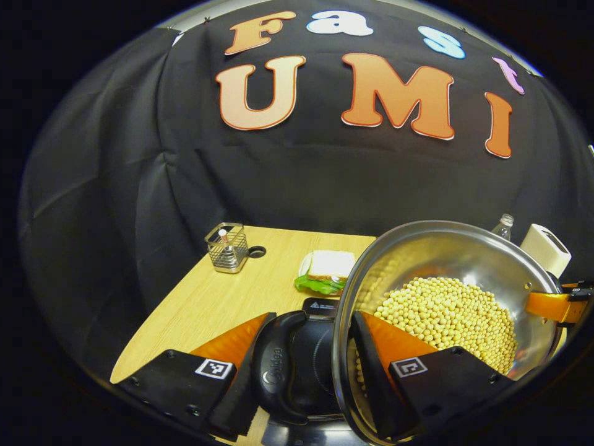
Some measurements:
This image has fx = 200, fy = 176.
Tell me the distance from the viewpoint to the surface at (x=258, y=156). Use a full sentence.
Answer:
In camera coordinates, the surface at (x=258, y=156) has a depth of 60.0 cm.
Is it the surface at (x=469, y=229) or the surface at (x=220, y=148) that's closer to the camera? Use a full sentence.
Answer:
Of the surface at (x=469, y=229) and the surface at (x=220, y=148), the lower depth value goes to the surface at (x=469, y=229).
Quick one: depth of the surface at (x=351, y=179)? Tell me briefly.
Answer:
The depth at the surface at (x=351, y=179) is 57.0 cm.
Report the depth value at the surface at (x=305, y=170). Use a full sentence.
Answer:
From the lens, the surface at (x=305, y=170) is about 59.0 cm away.
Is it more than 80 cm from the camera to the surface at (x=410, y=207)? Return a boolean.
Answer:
False
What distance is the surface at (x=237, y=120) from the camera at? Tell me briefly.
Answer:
The surface at (x=237, y=120) is at a depth of 54.1 cm.
